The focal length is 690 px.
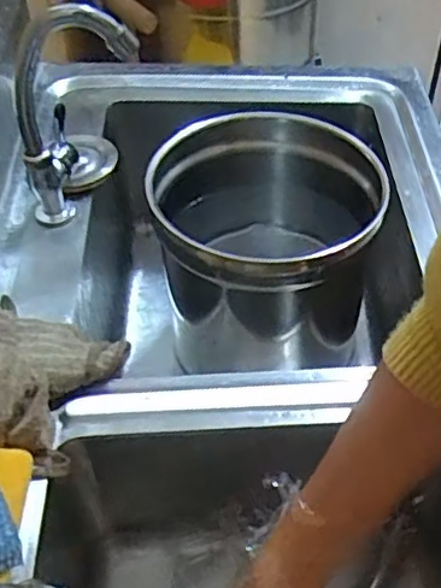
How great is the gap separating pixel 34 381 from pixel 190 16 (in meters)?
0.839

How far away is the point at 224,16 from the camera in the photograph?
1.183 meters

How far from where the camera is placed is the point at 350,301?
755 mm

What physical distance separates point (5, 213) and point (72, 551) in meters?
0.317

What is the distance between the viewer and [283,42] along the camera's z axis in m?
1.299

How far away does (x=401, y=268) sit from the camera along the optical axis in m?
0.743

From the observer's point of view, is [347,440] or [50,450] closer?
[347,440]

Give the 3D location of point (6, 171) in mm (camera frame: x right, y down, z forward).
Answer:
(-212, -122, 738)

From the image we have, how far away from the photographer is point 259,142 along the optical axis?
30.87 inches

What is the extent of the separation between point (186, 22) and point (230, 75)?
1.205 ft

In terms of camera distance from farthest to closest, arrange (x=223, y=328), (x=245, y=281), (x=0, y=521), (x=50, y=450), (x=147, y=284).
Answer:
(x=147, y=284) → (x=223, y=328) → (x=245, y=281) → (x=50, y=450) → (x=0, y=521)

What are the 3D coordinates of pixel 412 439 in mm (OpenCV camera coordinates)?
(125, 94, 431)

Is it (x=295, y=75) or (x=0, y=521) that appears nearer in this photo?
(x=0, y=521)

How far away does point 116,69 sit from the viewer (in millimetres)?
852

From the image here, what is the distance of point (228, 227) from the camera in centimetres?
81.4

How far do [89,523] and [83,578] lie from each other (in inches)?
1.80

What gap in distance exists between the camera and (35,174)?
2.097ft

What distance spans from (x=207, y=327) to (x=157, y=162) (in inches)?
8.17

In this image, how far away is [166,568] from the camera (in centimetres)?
62.8

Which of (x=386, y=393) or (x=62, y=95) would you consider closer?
(x=386, y=393)

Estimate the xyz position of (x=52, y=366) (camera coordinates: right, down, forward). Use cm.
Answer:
(-12.2, 5.5, 52.9)

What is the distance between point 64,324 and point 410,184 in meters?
0.383

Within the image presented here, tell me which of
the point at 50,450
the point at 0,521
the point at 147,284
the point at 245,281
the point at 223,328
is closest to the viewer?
the point at 0,521
